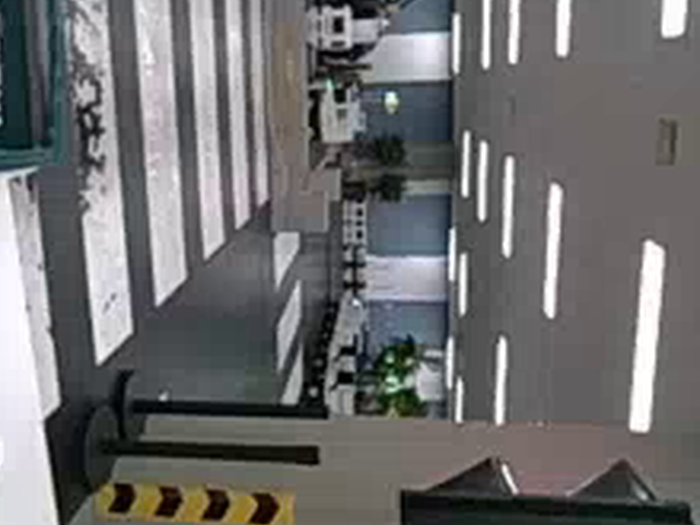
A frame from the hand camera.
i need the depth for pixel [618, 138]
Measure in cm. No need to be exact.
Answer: 488cm.
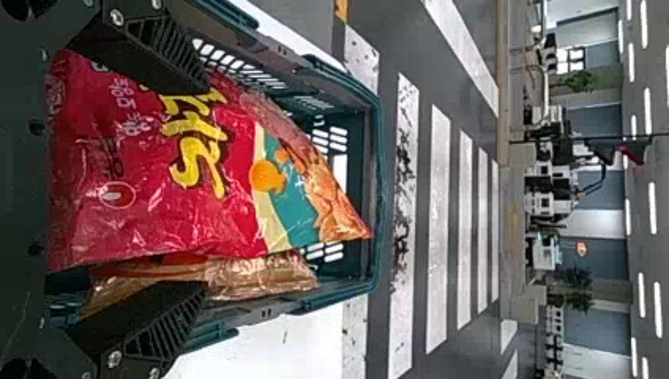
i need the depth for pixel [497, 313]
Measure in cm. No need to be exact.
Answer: 551cm.
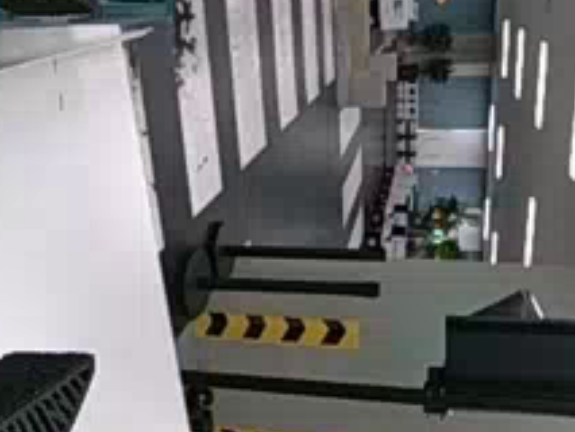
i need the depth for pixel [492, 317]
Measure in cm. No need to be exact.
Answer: 185cm.
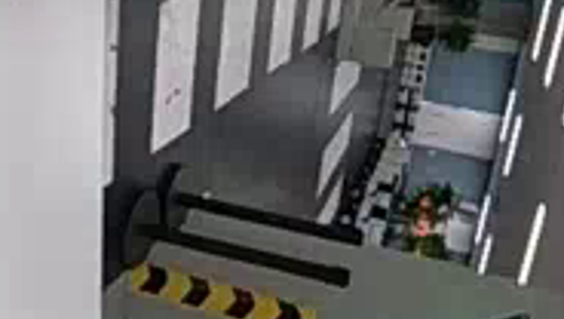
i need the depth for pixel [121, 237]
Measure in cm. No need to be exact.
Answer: 262cm.
